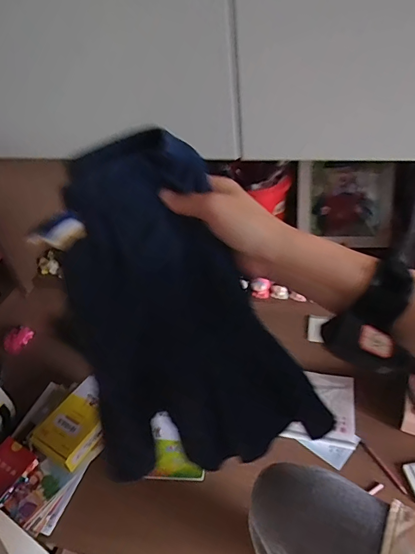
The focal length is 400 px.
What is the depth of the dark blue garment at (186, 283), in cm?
37.0
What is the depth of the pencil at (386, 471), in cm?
91.1
